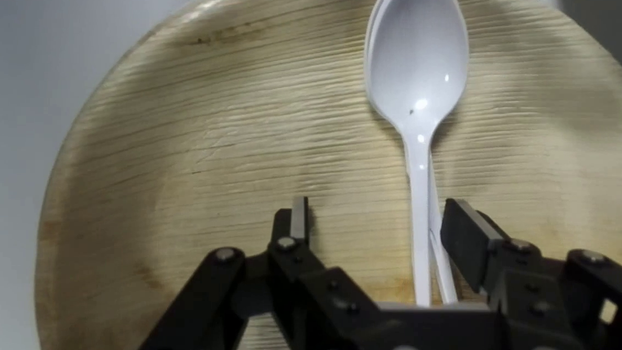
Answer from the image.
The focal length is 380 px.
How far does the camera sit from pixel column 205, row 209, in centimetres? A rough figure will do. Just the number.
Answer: 17
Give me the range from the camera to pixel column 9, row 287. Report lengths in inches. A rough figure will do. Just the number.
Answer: 8
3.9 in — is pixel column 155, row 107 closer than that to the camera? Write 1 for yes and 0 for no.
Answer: 0
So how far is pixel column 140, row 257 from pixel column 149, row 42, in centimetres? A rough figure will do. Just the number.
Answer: 9
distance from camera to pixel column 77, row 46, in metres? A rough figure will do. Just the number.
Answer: 0.19
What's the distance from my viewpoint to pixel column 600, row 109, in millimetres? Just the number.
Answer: 142
